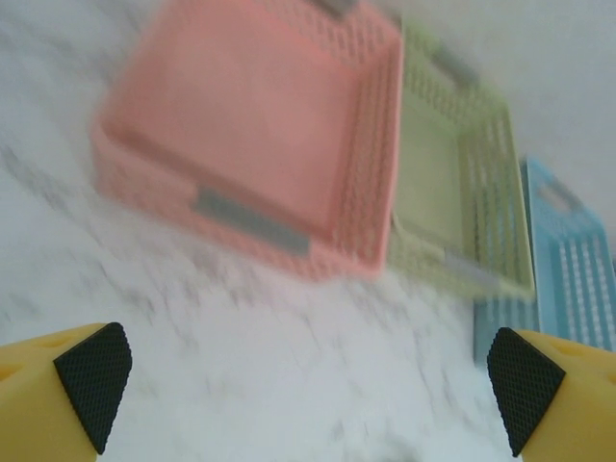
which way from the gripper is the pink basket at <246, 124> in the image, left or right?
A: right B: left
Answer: B
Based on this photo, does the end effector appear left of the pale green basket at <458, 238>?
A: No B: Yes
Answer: B
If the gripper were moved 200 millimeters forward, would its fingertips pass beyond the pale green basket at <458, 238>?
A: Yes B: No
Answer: B
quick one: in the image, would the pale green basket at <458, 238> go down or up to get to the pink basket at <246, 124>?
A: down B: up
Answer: B
